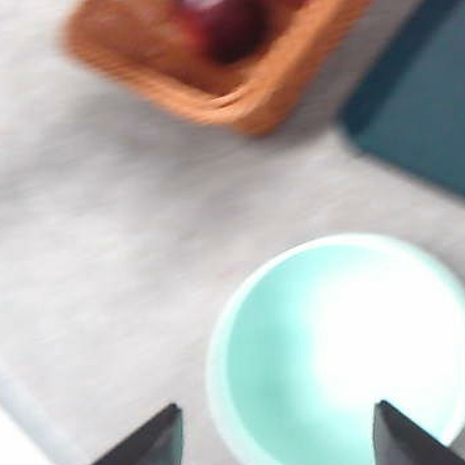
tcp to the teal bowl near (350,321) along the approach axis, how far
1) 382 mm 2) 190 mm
2)
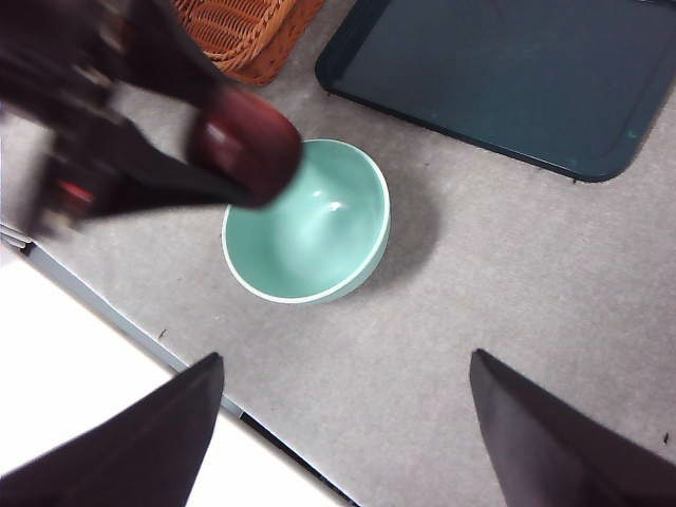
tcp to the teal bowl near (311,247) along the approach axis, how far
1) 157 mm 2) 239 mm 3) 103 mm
2)
